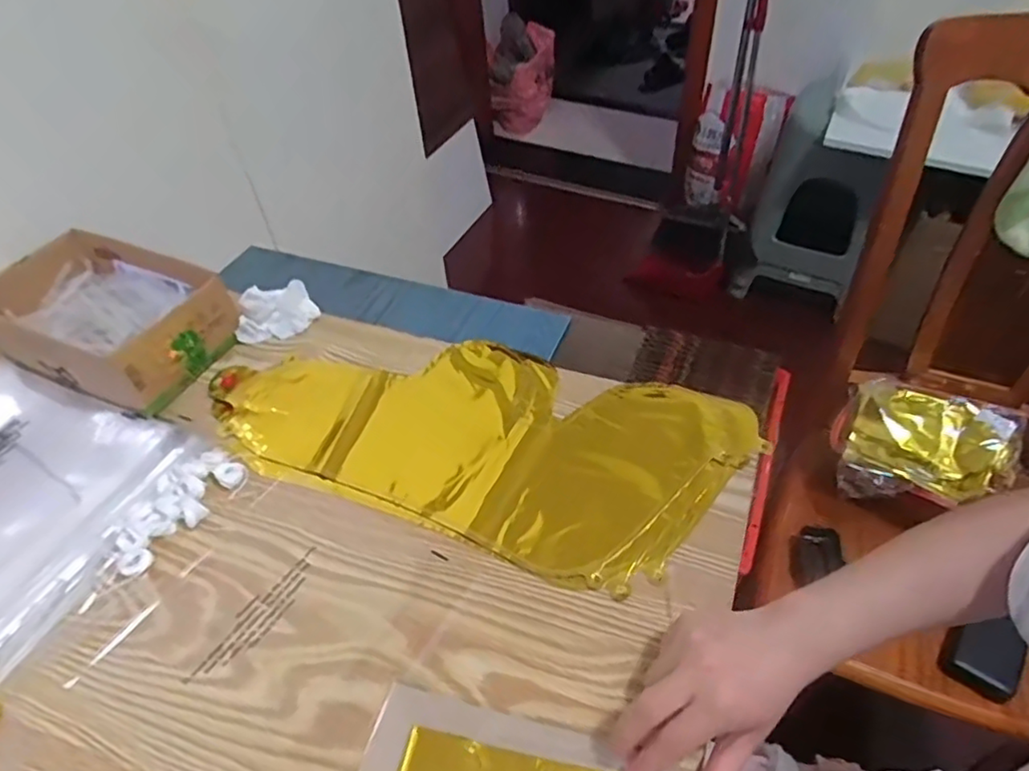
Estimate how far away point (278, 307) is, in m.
0.594
